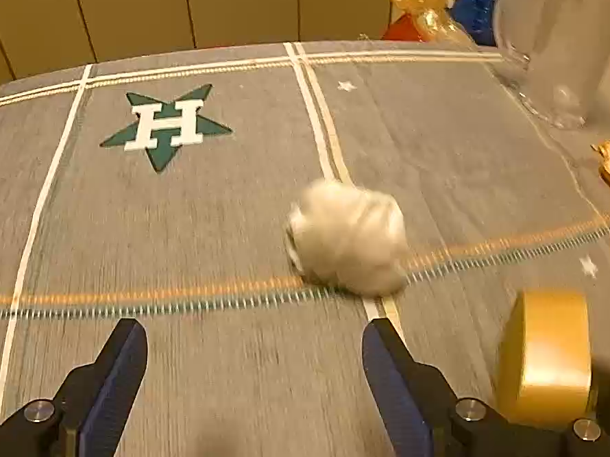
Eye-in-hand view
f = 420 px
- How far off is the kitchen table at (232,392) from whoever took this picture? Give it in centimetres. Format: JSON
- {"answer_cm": 19.2}
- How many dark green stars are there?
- One
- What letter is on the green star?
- The green star has a white letter H on it.
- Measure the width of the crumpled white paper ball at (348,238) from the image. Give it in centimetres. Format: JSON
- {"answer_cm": 6.4}
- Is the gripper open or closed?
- Open
